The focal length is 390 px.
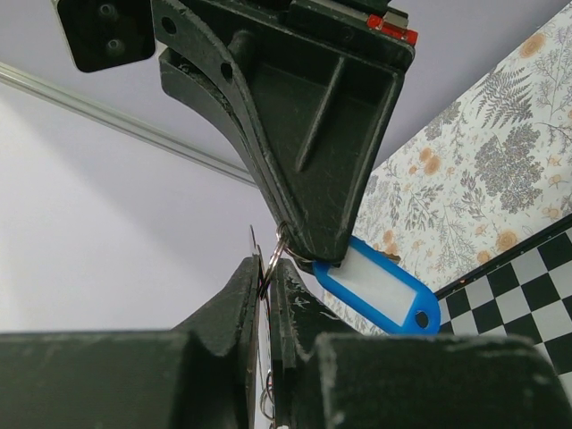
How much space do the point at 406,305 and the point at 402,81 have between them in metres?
0.081

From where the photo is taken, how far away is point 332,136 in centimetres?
14.2

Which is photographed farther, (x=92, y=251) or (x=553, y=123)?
(x=92, y=251)

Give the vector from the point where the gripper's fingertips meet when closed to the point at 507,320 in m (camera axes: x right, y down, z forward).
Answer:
(0.271, 0.107, 0.314)

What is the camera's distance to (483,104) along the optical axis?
66.5 cm

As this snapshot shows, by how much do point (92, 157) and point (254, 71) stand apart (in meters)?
0.795

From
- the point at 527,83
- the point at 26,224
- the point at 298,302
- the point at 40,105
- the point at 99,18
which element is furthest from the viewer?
the point at 40,105

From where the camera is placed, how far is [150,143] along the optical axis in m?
0.914

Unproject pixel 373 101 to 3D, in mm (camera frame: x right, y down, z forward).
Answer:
(33, -43, 148)

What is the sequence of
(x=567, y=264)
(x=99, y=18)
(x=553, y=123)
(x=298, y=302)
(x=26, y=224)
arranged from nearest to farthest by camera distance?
(x=298, y=302) < (x=99, y=18) < (x=567, y=264) < (x=553, y=123) < (x=26, y=224)

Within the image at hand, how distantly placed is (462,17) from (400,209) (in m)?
0.346

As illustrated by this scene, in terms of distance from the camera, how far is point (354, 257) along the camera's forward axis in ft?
0.420

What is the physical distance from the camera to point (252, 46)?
5.77 inches

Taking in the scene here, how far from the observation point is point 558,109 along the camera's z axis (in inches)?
20.94

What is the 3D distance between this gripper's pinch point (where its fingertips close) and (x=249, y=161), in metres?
0.042

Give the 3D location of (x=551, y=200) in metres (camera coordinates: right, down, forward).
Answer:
(0.337, -0.017, 0.492)

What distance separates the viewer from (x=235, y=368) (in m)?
0.044

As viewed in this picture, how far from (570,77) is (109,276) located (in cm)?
81.5

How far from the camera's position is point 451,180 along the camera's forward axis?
0.667 metres

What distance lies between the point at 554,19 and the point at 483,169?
0.248 meters

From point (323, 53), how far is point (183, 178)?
81.5cm

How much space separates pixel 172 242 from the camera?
2.702ft

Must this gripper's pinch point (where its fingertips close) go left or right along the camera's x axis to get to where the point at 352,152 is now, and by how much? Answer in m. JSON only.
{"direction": "right", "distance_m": 0.030}

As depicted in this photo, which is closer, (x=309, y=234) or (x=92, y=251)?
(x=309, y=234)

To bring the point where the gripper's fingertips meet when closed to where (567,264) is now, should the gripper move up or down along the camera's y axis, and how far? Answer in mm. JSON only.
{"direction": "down", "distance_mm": 34}

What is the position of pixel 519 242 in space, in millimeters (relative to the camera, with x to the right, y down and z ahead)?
(308, 37, 510)

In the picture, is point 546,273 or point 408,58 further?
point 546,273
